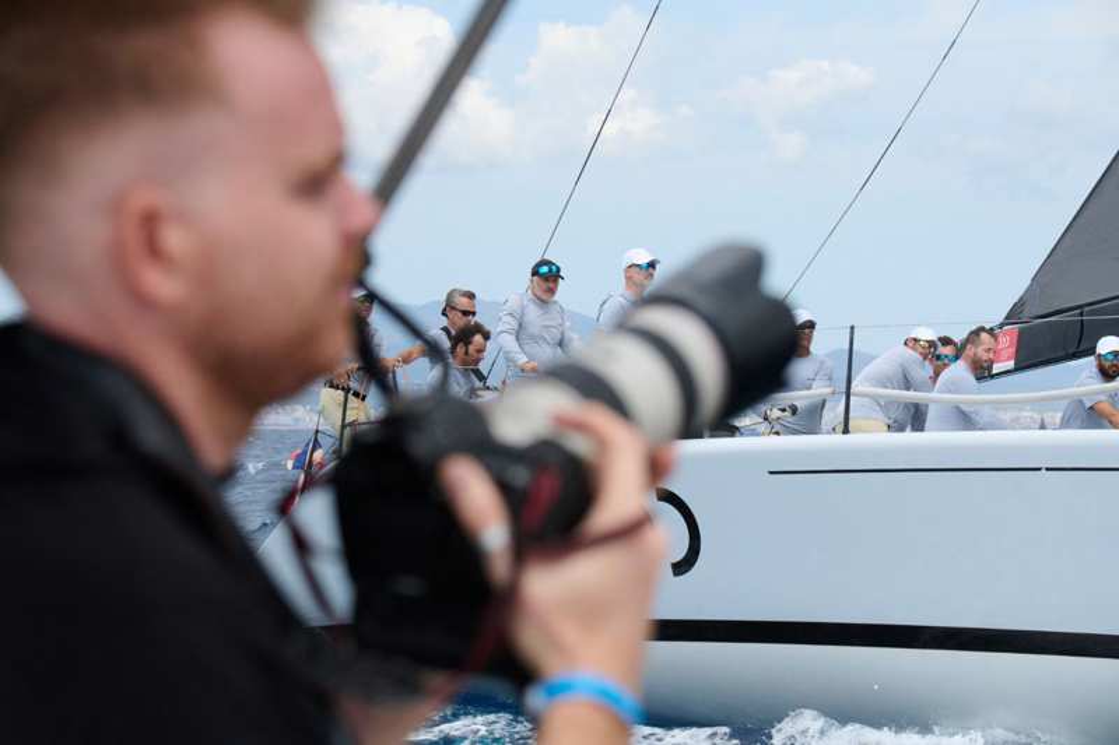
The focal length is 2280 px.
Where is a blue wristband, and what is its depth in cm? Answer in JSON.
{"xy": [583, 692], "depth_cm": 130.1}
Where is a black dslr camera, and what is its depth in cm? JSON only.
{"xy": [523, 452], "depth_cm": 131.6}
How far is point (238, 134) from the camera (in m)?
1.294
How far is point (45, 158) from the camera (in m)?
1.288
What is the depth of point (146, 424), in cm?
127.4
